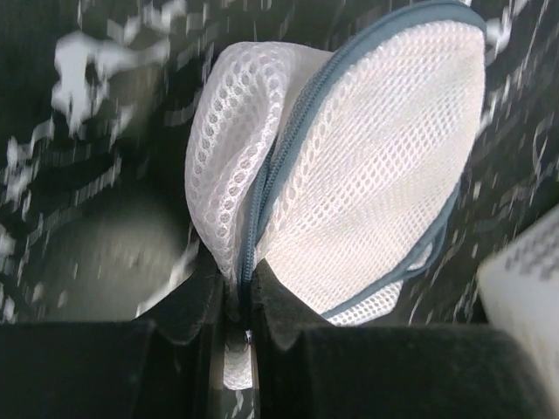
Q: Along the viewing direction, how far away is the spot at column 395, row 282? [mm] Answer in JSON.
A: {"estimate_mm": 227}
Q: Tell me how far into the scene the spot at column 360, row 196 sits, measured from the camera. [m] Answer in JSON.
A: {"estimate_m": 0.175}
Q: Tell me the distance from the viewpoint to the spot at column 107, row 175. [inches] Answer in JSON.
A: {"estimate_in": 6.9}
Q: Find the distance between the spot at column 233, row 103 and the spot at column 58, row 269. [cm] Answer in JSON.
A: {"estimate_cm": 12.8}
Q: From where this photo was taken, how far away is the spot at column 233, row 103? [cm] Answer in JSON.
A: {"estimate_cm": 11.7}
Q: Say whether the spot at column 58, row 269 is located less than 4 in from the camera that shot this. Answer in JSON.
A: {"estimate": false}
